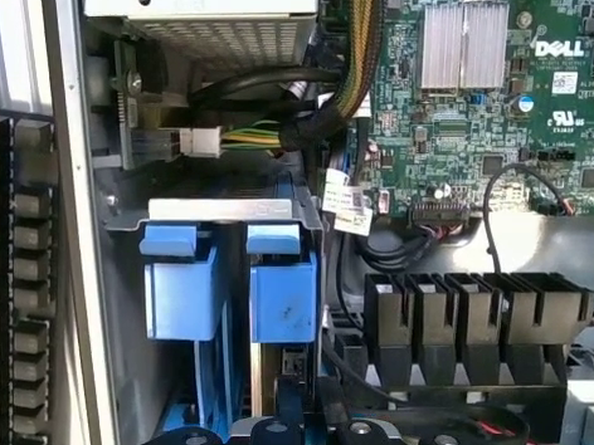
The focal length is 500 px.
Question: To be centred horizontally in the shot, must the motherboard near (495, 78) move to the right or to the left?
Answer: Left

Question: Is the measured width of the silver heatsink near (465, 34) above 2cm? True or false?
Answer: True

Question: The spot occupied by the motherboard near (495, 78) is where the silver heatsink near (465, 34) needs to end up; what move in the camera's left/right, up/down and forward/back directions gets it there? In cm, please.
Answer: Right by 1.8cm, down by 2.2cm and forward by 0.4cm

